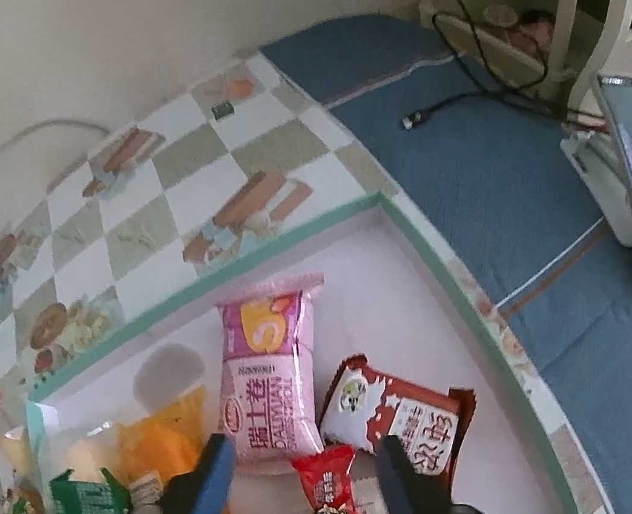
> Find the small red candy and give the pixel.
(331,491)
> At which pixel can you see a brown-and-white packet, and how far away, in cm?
(401,421), 16.0 cm
